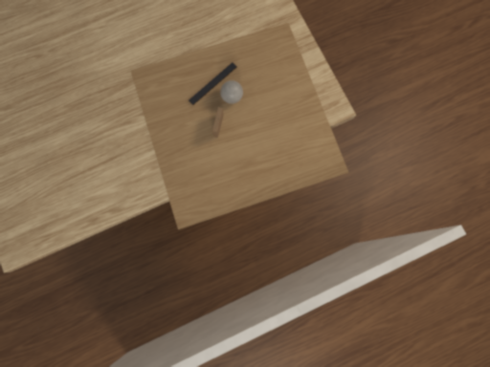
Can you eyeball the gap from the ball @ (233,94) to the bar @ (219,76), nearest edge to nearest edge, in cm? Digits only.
2.8
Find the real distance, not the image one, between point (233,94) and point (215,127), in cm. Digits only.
9.5
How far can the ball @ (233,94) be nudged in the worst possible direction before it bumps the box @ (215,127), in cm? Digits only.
2.6
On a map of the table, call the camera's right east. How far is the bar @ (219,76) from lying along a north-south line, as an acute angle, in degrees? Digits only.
46
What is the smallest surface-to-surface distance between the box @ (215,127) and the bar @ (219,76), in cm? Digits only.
6.3
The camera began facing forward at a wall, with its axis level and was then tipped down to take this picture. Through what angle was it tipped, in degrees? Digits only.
78
